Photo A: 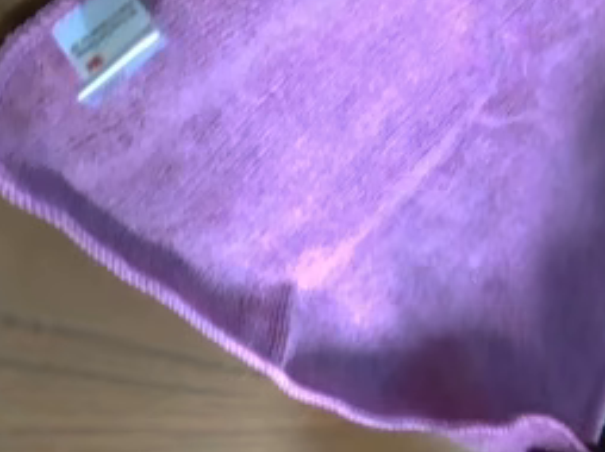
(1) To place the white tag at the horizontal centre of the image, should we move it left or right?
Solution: right
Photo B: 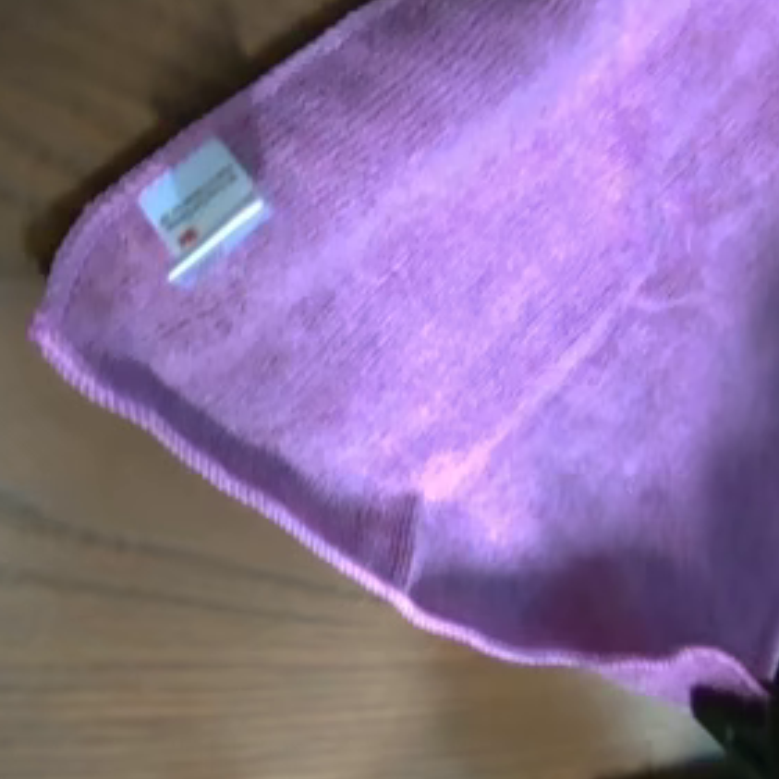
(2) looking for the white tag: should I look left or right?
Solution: left
